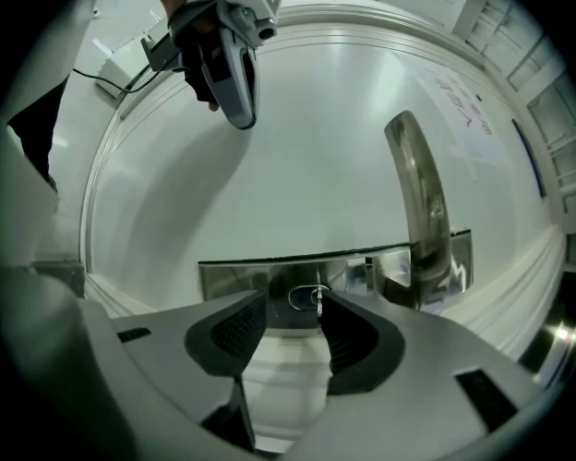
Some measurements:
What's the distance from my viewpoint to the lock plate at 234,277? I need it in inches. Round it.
Maybe 5 in.
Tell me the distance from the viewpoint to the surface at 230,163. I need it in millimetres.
The camera is 153 mm from the surface at 230,163.
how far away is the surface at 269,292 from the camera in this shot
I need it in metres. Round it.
About 0.13 m from the camera.
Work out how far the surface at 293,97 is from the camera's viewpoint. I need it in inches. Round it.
Somewhere near 6 in.
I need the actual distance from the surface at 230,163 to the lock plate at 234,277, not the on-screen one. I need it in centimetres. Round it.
Just about 13 cm.
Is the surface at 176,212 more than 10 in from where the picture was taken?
No.
